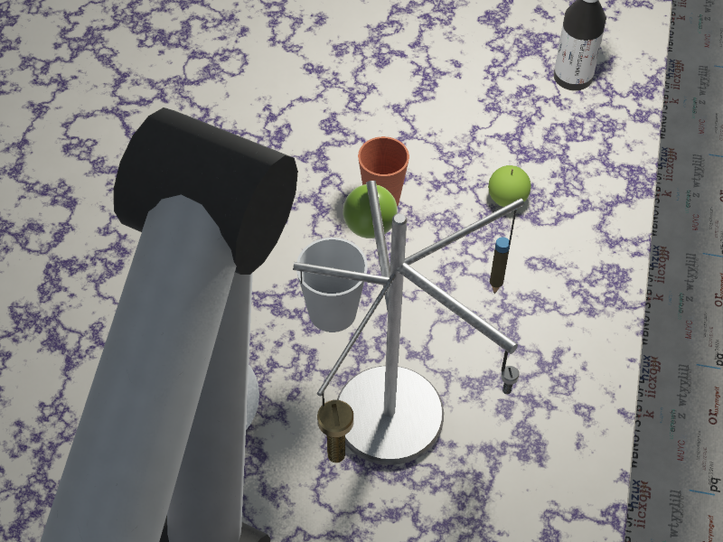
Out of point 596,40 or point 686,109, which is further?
point 686,109

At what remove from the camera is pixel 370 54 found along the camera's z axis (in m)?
2.04

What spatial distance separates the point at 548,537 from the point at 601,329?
321 millimetres

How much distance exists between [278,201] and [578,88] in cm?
106.6

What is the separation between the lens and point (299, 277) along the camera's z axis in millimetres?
1445

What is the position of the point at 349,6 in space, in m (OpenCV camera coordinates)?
(-0.020, -0.437, 2.105)

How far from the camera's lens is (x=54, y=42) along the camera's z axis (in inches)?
80.82

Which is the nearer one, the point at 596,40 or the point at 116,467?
the point at 116,467

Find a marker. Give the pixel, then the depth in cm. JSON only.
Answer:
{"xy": [499, 263], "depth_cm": 149.3}

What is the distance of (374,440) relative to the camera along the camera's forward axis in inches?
64.34

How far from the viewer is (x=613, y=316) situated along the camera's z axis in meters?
1.76

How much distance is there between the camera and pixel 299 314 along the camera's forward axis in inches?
69.26

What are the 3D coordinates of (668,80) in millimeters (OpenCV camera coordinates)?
(706, -437, 2928)

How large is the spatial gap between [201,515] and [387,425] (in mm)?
396

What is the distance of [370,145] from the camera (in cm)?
181.4

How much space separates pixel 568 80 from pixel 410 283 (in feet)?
1.47

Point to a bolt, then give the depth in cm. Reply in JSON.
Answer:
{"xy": [335, 426], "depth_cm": 130.6}

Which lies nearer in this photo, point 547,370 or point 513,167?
point 547,370

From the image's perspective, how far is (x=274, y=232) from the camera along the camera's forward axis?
41.68 inches
